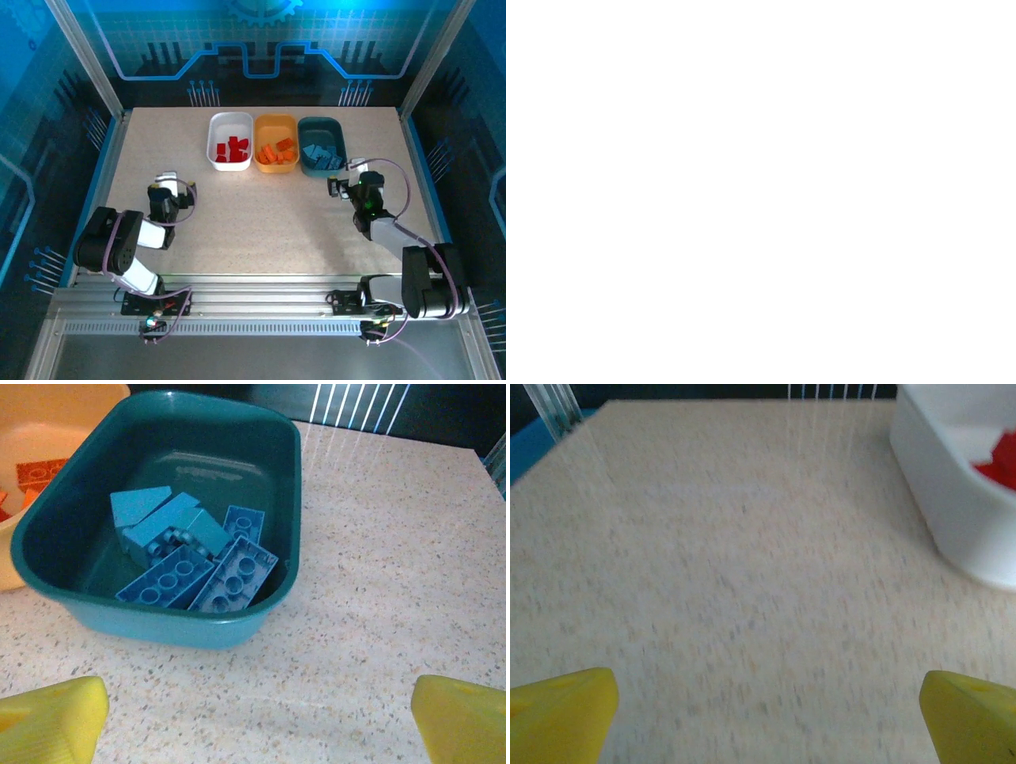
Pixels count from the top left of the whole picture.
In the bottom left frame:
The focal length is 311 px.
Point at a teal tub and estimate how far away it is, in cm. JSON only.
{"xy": [289, 503], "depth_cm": 23.6}
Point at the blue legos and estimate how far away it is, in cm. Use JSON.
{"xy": [189, 554], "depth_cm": 23.2}
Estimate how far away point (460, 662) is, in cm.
23.0
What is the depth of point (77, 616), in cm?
17.9
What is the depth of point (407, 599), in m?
0.26
